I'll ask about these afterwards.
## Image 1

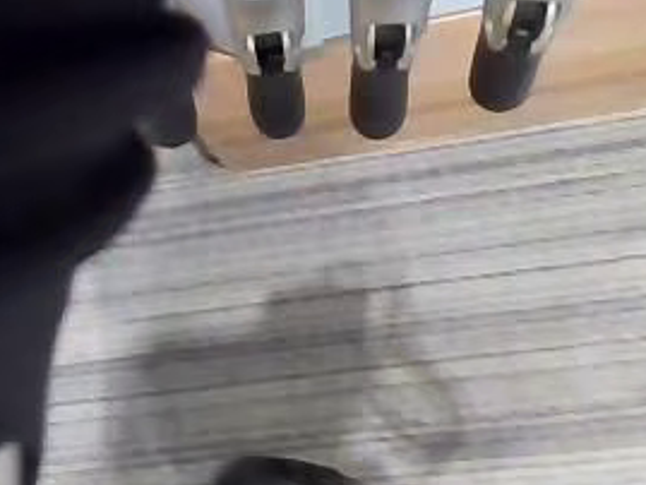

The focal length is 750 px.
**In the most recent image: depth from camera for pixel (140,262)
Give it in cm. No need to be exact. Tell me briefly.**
About 63 cm from the camera.

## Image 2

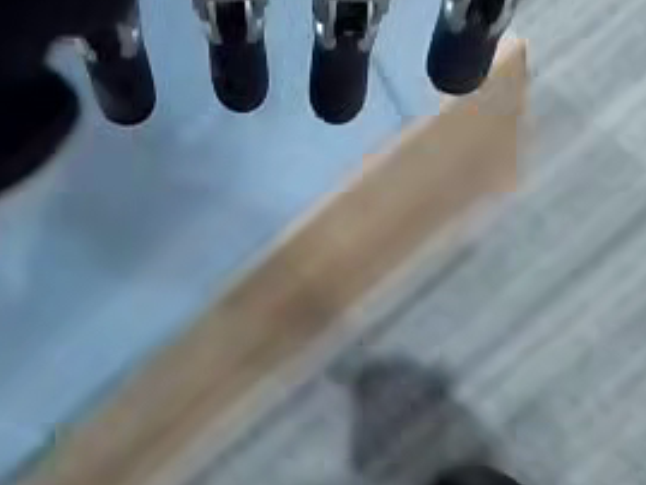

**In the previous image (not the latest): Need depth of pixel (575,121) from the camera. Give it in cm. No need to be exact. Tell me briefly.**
61 cm, roughly.

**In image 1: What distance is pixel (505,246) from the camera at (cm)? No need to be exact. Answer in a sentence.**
That's 59 cm.

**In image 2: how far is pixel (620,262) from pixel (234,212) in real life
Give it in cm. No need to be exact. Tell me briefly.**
About 35 cm, straight-line.

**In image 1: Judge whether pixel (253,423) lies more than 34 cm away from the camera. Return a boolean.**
true

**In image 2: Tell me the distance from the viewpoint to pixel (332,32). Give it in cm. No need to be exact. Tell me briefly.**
About 16 cm.

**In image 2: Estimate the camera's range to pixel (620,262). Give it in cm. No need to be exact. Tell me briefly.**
Roughly 61 cm from the viewpoint.

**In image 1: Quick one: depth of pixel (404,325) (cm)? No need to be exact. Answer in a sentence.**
I'd estimate 59 cm.

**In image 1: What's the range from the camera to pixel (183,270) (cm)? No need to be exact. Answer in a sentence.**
It's about 62 cm away.

